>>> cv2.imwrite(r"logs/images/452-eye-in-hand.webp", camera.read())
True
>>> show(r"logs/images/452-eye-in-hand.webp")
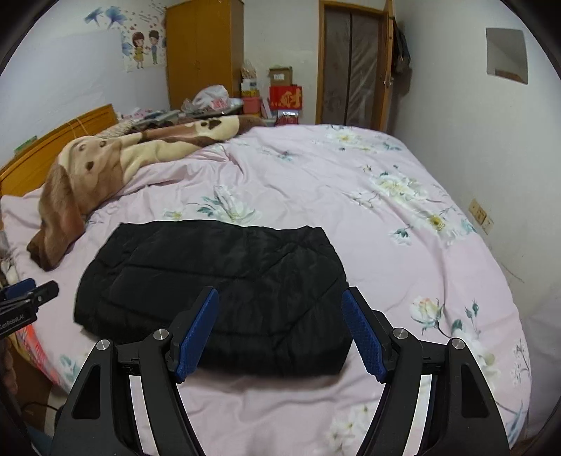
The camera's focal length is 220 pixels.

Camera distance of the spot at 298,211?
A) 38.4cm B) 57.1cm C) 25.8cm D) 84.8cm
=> B
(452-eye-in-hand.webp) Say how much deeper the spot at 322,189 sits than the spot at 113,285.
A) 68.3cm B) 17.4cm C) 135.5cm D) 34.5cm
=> D
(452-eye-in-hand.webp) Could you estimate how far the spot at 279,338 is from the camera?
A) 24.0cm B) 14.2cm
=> A
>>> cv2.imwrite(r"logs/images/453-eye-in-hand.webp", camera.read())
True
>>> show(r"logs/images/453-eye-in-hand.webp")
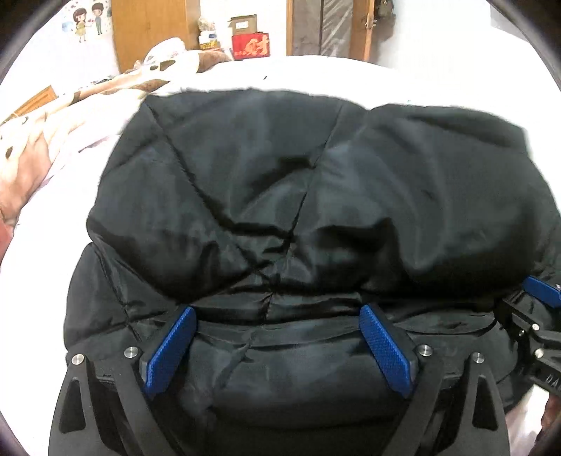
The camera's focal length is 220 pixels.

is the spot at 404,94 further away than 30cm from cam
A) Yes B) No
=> A
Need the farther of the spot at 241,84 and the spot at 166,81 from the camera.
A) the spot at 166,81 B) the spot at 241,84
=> A
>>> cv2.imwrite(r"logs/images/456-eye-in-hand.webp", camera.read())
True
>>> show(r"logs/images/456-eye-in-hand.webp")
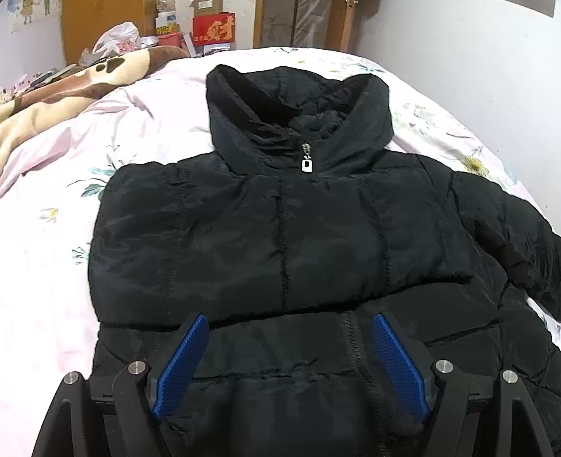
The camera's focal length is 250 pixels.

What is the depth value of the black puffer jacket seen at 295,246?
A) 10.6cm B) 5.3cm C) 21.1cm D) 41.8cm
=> C
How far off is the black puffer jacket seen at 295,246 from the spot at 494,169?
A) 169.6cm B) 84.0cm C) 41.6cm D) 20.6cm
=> C
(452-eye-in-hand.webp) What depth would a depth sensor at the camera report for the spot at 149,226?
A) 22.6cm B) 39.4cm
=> B
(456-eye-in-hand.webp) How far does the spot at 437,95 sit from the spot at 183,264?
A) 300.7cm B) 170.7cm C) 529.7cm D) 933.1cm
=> B
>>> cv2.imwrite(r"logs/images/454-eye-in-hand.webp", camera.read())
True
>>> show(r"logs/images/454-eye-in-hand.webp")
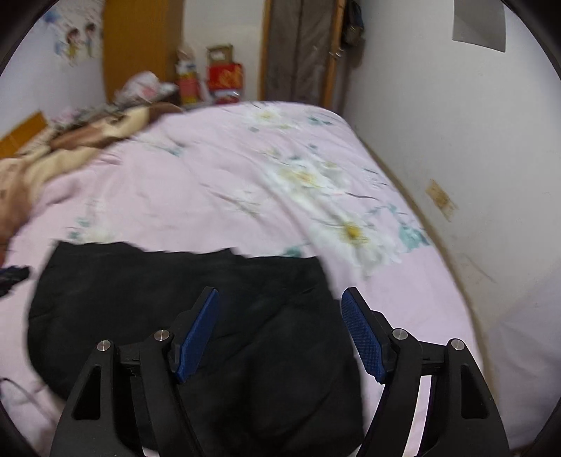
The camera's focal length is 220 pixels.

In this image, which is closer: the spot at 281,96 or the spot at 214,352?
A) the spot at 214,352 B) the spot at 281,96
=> A
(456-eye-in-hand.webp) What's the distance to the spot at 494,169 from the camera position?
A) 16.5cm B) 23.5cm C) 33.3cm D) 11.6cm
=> C
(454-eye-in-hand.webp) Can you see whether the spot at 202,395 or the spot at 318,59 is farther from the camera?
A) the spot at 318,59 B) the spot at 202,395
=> A
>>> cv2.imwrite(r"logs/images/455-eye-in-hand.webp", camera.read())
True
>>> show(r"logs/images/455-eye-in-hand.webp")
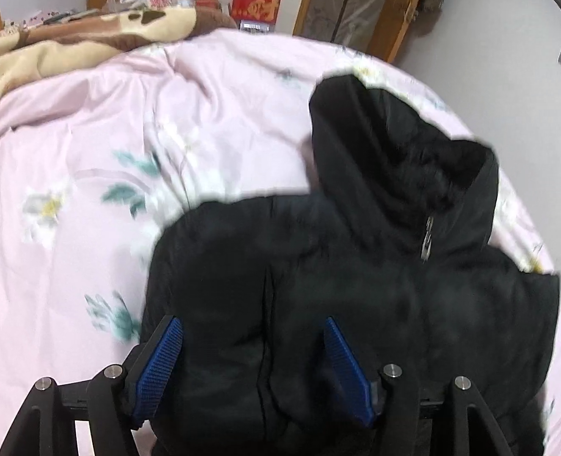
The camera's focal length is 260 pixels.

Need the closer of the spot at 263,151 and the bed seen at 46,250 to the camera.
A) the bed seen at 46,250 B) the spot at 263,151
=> A
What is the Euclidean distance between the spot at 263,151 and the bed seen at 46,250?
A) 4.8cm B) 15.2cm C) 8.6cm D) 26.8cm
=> D
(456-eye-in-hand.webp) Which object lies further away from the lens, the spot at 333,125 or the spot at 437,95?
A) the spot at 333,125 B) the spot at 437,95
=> B
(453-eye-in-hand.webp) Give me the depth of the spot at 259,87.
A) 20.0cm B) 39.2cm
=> B
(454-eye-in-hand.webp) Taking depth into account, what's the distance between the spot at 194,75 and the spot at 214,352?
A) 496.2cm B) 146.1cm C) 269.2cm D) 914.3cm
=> C
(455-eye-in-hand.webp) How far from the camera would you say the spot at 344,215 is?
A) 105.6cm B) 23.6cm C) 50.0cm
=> B
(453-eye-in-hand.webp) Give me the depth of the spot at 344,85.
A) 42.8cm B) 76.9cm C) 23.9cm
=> A
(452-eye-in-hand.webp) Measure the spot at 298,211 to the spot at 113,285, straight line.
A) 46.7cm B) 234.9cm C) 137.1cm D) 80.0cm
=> A
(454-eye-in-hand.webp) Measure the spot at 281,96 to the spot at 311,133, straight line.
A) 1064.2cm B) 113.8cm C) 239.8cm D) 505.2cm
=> C
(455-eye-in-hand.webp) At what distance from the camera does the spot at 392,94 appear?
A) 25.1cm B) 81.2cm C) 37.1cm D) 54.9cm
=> C
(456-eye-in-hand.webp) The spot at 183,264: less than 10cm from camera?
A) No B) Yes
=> A
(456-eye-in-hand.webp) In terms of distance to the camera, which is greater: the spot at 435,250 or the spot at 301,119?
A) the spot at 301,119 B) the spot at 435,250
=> A
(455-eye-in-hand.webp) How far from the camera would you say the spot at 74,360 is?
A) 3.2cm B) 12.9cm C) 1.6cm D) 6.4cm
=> B
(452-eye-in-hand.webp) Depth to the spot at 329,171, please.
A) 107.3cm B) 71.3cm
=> B
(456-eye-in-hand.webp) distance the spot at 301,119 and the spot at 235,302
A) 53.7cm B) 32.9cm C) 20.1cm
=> B
